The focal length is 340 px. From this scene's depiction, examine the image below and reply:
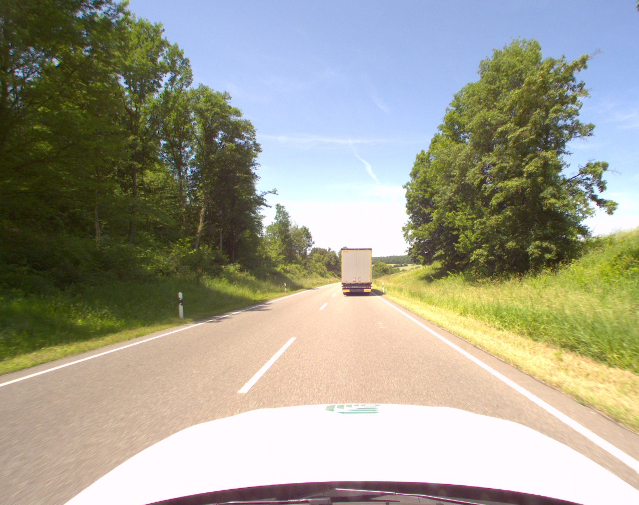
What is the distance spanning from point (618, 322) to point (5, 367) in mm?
10880

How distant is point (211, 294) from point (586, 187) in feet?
73.3

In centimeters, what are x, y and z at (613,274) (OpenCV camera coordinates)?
(1148, 84, 1212)

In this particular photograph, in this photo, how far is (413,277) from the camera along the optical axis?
141ft

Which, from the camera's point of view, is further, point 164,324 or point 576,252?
point 576,252

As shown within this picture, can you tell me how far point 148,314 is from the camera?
1565cm

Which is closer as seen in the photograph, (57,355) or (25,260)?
(57,355)

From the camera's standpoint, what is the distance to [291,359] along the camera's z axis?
639 centimetres

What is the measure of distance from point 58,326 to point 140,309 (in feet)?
15.1

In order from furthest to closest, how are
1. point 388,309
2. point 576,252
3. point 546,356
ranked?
1. point 576,252
2. point 388,309
3. point 546,356

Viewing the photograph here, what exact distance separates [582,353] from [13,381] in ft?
32.5

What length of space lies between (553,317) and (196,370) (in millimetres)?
7591

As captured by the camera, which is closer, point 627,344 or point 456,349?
point 627,344

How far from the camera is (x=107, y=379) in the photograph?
544 centimetres

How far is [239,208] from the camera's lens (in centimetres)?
4596

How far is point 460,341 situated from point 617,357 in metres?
2.93

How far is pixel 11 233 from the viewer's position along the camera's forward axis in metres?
22.8

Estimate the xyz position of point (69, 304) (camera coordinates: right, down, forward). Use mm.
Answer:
(-9450, 1988, 13662)

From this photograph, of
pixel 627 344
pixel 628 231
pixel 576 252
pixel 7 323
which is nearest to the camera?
pixel 627 344

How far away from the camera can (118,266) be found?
25.1 m

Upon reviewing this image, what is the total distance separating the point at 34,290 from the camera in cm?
1435

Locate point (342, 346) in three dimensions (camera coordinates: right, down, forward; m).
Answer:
(0.55, 2.07, 7.35)

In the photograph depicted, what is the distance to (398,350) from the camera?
22.1ft
